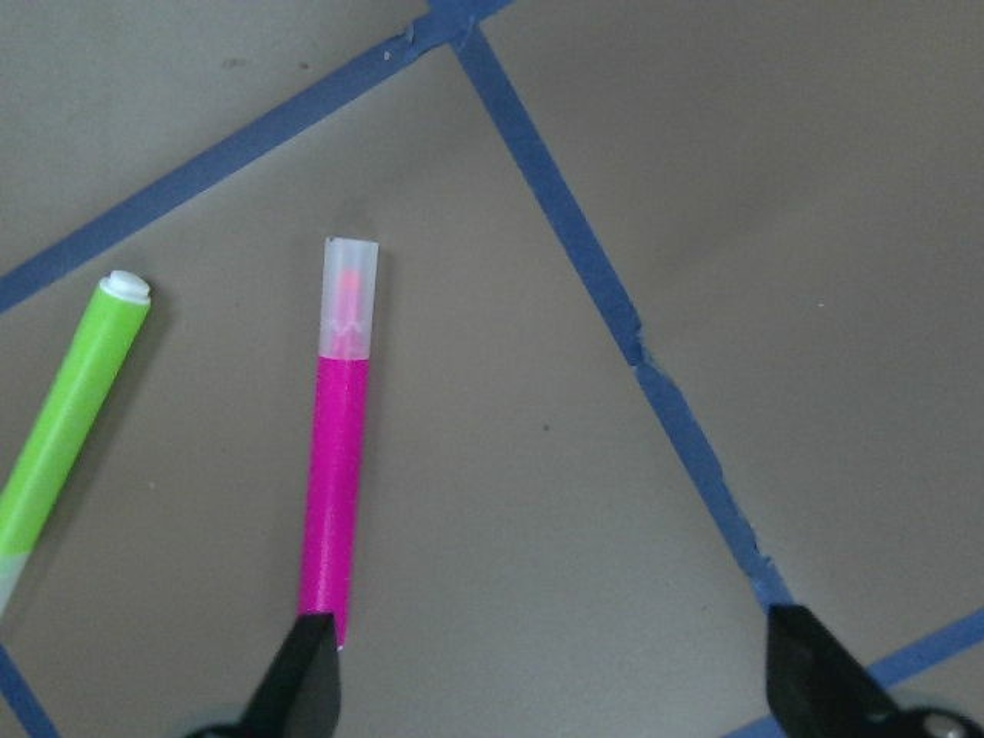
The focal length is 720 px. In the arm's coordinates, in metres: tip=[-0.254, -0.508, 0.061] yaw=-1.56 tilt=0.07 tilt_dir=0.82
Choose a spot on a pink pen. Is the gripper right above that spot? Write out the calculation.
Pink pen: at (349, 260)
Where the gripper would land: (543, 540)
Gap right in the picture ≈ -0.055 m
Gap up in the picture ≈ 0.088 m
Picture right, in the arm's axes = (cos(yaw), sin(yaw)) = (cos(-1.56), sin(-1.56)) = (0.011, -1.000)
Picture up, in the arm's axes = (-sin(yaw), cos(yaw)) = (1.000, 0.011)
Move = gap right × picture right + gap up × picture up = -0.055 × (0.011, -1.000) + 0.088 × (1.000, 0.011) = (0.087, 0.056) m
Goal = tip + move = (-0.254, -0.508) + (0.087, 0.056) = (-0.167, -0.452) m
Distance to move = √(0.087² + 0.056²) = 0.103 m
Lined up (within 0.02 m)? 0.103 ≥ 0.02, so no
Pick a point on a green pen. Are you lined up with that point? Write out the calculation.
Green pen: at (117, 308)
Where the gripper would land: (543, 540)
Gap right in the picture ≈ -0.124 m
Gap up in the picture ≈ 0.075 m
Picture right, in the arm's axes = (cos(yaw), sin(yaw)) = (cos(-1.56), sin(-1.56)) = (0.011, -1.000)
Picture up, in the arm's axes = (-sin(yaw), cos(yaw)) = (1.000, 0.011)
Move = gap right × picture right + gap up × picture up = -0.124 × (0.011, -1.000) + 0.075 × (1.000, 0.011) = (0.074, 0.125) m
Goal = tip + move = (-0.254, -0.508) + (0.074, 0.125) = (-0.180, -0.383) m
Distance to move = √(0.074² + 0.125²) = 0.145 m
Lined up (within 0.02 m)? 0.145 ≥ 0.02, so no
